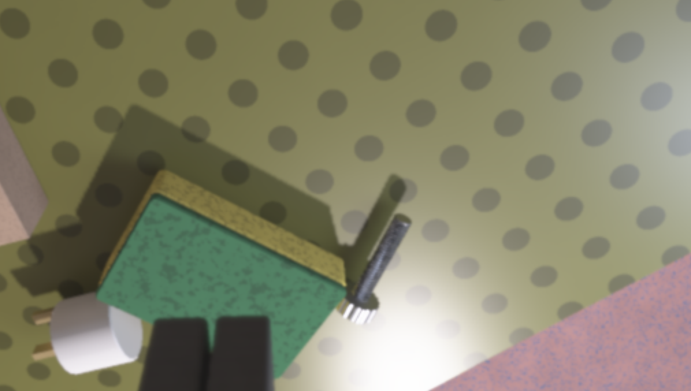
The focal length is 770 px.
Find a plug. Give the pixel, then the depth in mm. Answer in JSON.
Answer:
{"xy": [89, 334], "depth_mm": 387}

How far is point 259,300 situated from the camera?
39.1cm

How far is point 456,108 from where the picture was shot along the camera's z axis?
0.378m

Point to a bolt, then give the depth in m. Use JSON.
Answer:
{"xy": [360, 291], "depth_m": 0.410}

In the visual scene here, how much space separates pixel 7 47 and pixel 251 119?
4.67 inches

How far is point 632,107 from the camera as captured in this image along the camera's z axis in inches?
15.10

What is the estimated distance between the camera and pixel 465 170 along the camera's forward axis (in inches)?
15.56

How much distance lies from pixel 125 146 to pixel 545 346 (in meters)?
1.227

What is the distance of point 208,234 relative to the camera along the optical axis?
1.215 ft

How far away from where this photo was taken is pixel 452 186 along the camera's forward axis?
0.400 meters

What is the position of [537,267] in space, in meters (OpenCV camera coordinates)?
(0.102, 0.039, 0.427)

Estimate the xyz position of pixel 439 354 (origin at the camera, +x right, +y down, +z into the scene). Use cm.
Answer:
(5.5, 9.3, 45.5)

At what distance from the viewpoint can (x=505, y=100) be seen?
14.88 inches

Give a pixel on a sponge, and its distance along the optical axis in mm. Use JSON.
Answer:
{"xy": [220, 267], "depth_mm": 380}

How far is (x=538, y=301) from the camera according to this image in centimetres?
43.9
